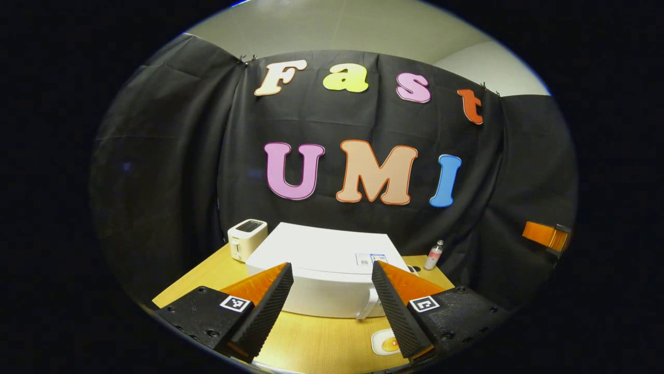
Quick one: depth of the white microwave at [324, 275]?
=> around 316mm
camera to point [229, 133] distance pls
=> around 780mm
Estimate the distance between the camera and the white toaster at [247, 238].
=> around 594mm
What's the depth to point [348, 115]?
=> around 699mm
Could you estimate how far point [436, 212] is from the camera?
=> around 701mm
The white toaster at [247, 238] is how far from point [262, 255]?
=> around 305mm
Please tell me whether point [262, 255] or point [227, 120] is farther from the camera.
=> point [227, 120]
Measure the straight-line distance from the white microwave at [324, 275] to point [303, 298].
=> around 107mm
